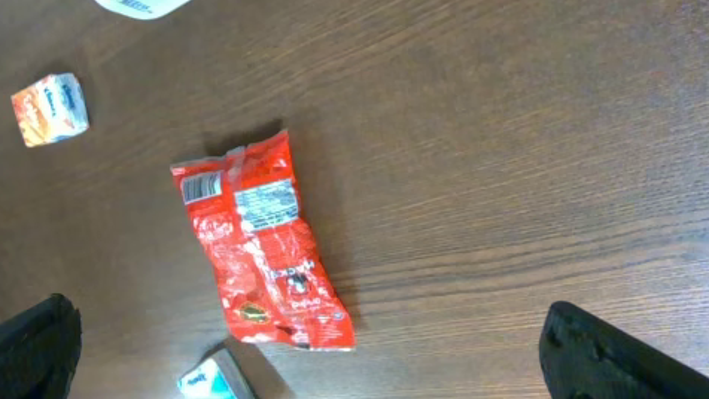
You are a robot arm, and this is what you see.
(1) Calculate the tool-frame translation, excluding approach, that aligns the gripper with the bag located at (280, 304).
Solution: 0.9 in left, 7.3 in down
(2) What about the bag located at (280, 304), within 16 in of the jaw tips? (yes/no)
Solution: yes
